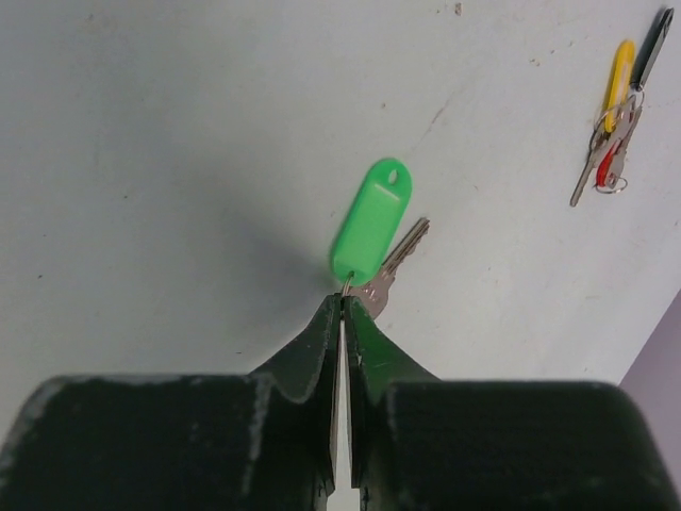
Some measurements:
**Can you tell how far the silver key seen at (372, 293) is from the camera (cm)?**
about 17.1 cm

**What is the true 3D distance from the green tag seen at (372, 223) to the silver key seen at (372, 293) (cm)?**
about 3.2 cm

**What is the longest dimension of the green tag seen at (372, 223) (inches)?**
about 1.9 in

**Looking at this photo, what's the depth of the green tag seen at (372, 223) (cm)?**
about 15.4 cm

